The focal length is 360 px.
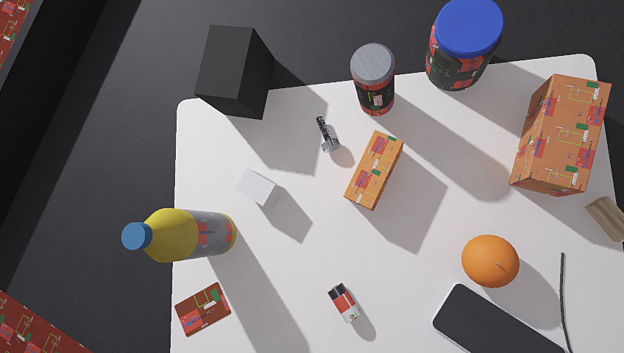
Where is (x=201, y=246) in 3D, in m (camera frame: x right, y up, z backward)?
(-0.147, -0.094, -0.482)

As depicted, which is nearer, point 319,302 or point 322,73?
point 319,302

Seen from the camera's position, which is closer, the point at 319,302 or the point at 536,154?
the point at 536,154

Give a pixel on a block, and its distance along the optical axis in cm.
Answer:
(260, 188), 52.8 cm

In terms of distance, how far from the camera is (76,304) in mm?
627

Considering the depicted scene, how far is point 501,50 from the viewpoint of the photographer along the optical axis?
0.531m

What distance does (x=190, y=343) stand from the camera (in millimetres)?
572

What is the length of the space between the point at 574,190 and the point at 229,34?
0.490 m

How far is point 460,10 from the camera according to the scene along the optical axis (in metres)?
0.433

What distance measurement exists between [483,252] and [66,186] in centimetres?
70.2

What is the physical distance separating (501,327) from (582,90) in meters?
0.313

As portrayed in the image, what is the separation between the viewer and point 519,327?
18.48 inches

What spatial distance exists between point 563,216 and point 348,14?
1.429 feet

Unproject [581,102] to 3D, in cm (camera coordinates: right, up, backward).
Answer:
(32.1, 8.8, -43.1)

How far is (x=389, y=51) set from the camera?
0.430 meters

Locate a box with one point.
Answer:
(235, 71)

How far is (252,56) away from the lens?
0.524m

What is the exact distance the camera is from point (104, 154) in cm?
65.8

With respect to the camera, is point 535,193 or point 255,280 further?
point 255,280
